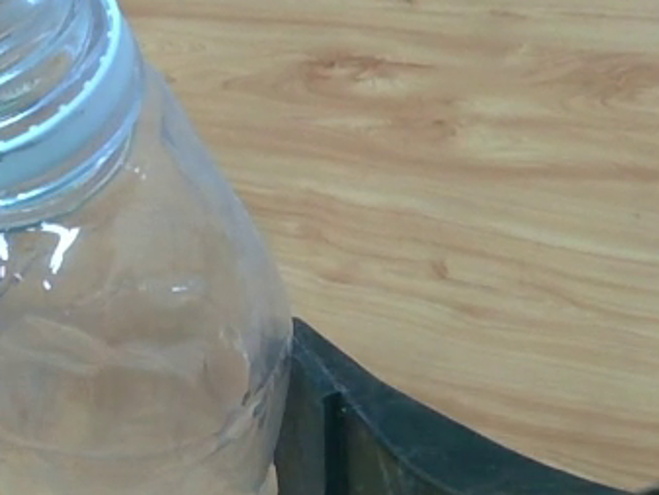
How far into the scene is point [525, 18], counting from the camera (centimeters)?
42.8 centimeters
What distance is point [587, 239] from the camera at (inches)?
13.6 inches
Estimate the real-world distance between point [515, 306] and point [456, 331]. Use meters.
0.024 meters
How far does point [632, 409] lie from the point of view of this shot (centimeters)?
30.1 centimeters
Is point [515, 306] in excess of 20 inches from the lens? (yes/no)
no
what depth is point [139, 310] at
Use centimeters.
9.3 centimeters
